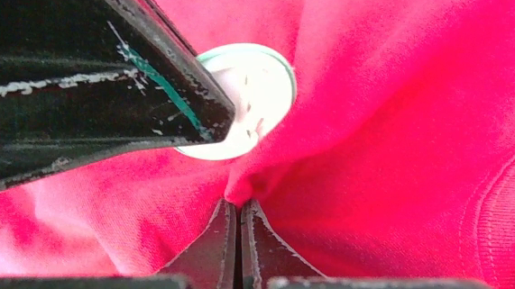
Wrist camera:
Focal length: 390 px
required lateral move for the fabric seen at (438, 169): right
